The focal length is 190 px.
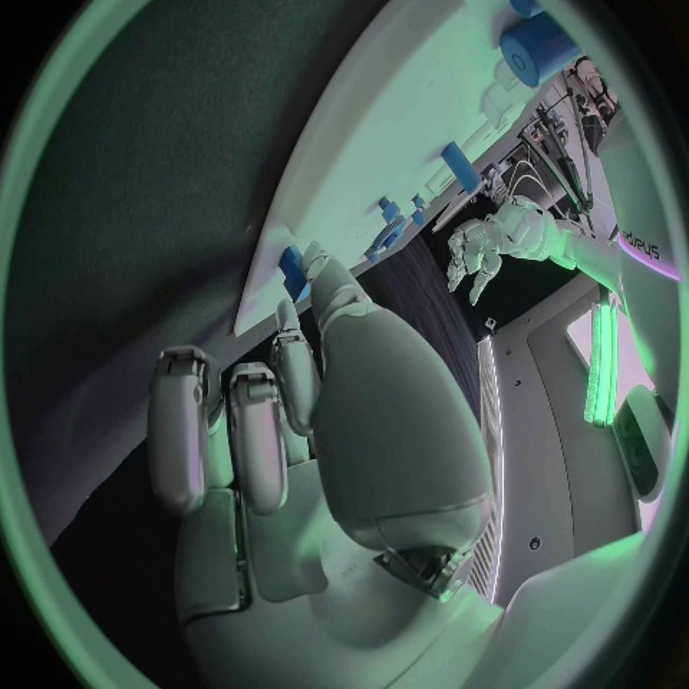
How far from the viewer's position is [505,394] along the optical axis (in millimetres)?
1612

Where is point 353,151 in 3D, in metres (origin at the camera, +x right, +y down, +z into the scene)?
(0.006, -0.061, 0.062)

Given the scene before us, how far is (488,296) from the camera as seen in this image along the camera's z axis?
2.37 meters

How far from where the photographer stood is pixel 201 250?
7.2cm

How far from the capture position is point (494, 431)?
57.65 inches

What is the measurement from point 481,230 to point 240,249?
40.4 cm

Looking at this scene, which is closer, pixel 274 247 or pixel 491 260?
pixel 274 247

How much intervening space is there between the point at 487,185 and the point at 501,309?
1.89 metres

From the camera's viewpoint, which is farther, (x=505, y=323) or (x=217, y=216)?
(x=505, y=323)

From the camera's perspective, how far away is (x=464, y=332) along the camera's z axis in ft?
7.65

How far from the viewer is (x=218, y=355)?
0.597 feet

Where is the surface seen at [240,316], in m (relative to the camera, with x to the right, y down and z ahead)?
(-0.080, -0.018, 0.146)

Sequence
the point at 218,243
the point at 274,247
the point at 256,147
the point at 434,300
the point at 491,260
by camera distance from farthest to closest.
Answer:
the point at 434,300
the point at 491,260
the point at 274,247
the point at 218,243
the point at 256,147

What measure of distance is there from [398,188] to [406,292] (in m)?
1.45

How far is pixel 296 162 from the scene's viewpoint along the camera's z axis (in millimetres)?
68

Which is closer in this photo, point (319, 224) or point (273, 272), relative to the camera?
point (319, 224)

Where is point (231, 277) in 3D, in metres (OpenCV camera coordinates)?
(-0.066, -0.033, 0.107)

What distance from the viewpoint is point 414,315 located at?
141.4cm

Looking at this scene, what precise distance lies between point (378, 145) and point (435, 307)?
2.01 meters

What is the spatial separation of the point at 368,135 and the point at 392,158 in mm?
35

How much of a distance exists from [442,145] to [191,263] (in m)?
0.17

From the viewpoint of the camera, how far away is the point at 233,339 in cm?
18.1

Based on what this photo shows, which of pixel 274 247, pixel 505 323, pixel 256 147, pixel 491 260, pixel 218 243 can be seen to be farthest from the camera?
pixel 505 323
